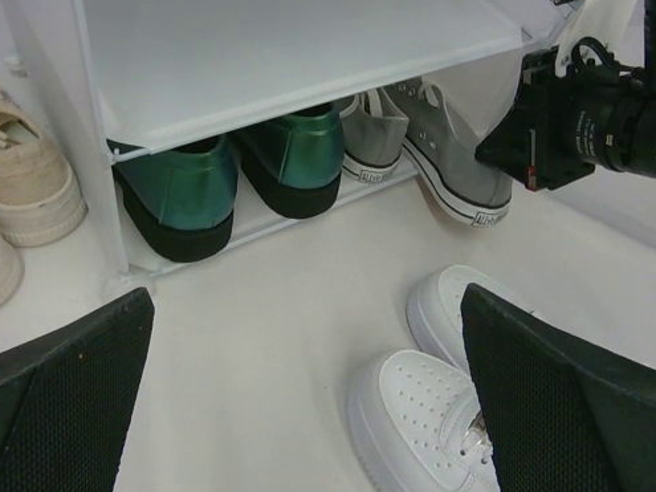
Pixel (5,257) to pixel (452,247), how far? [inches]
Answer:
Roughly 15.4 inches in a straight line.
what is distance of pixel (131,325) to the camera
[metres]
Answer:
It's roughly 0.131 metres from the lens.
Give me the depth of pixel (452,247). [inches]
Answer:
20.4 inches or so.
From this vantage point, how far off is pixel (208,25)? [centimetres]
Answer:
About 38.4 centimetres.
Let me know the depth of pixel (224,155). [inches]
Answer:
14.9 inches from the camera.
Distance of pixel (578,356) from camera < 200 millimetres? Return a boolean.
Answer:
True
